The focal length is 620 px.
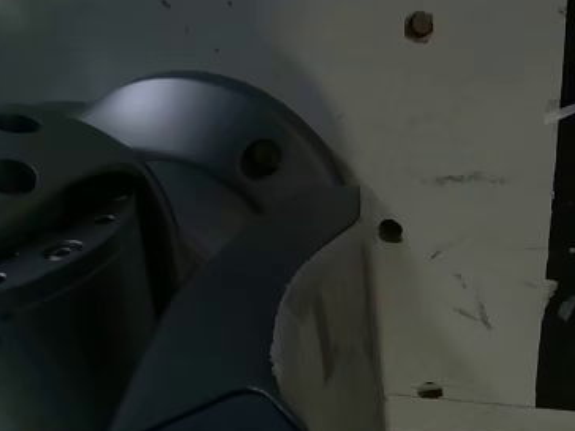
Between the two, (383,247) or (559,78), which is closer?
(559,78)

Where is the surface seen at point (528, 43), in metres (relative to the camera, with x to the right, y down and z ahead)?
(0.068, -0.049, 0.170)

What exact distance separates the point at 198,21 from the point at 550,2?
0.104 m

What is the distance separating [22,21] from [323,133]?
0.105m

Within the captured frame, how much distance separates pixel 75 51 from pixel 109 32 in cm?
1.5

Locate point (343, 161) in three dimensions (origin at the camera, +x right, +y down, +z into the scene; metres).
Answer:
(0.019, -0.017, 0.203)

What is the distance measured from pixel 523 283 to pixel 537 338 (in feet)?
0.078

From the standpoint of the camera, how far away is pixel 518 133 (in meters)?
0.181

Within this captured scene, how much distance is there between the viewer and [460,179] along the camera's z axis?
19.3cm

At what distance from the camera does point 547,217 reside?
18.9cm

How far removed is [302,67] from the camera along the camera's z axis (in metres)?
0.194

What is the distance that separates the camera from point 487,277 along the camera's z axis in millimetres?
205

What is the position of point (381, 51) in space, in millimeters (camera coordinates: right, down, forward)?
(28, -49, 184)

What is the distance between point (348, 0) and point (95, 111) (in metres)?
0.089

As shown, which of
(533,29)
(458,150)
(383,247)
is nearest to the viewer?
(533,29)

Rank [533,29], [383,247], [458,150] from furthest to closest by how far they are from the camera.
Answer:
[383,247] > [458,150] > [533,29]

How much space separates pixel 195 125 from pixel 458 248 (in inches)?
3.71

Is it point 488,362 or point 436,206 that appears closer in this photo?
point 436,206

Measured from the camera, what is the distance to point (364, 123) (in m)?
0.195

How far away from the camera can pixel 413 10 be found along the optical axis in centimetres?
17.6

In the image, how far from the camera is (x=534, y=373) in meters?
0.216

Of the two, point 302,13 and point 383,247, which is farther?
point 383,247

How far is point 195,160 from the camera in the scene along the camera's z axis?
19.3 centimetres
